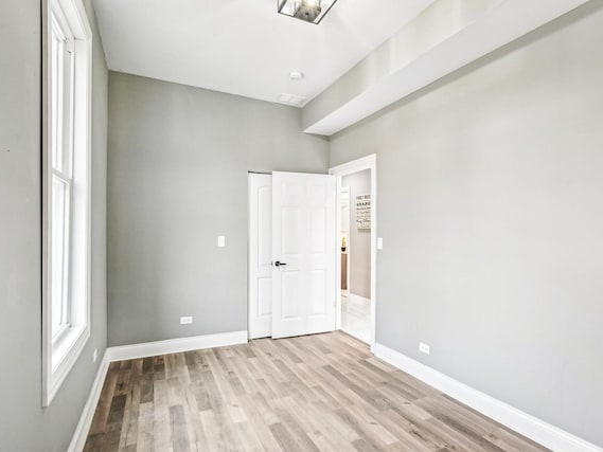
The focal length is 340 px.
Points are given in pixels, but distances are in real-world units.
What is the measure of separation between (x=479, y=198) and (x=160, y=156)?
3184 millimetres

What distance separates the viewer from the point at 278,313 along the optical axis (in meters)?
4.14

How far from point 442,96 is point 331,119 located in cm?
137

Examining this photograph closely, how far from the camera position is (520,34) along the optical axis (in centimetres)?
216

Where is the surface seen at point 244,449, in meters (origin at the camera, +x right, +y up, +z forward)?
(-0.35, -1.38, 2.09)

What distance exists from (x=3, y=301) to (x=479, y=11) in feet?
8.71

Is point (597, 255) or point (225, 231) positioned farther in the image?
point (225, 231)

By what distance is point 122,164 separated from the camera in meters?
3.56

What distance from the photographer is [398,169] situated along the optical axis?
131 inches

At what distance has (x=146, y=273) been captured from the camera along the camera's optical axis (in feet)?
12.0

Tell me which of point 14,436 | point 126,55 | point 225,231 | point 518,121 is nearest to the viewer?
point 14,436

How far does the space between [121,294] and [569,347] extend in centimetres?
381

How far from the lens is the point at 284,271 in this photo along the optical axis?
13.8 ft

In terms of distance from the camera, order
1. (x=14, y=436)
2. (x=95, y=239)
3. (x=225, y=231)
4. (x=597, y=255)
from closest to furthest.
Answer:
(x=14, y=436) < (x=597, y=255) < (x=95, y=239) < (x=225, y=231)

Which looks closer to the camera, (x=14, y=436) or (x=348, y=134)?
(x=14, y=436)

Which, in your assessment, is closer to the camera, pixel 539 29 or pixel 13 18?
pixel 13 18

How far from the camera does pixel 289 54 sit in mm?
3093

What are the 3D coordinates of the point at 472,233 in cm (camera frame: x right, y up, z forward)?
(133, -6, 256)

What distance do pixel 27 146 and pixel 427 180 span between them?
2745mm

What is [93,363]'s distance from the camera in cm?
262

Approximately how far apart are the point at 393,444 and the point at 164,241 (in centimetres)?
289

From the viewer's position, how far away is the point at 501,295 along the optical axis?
2.35 m

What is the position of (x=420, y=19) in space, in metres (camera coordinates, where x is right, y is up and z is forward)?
(0.87, 1.51, 2.41)
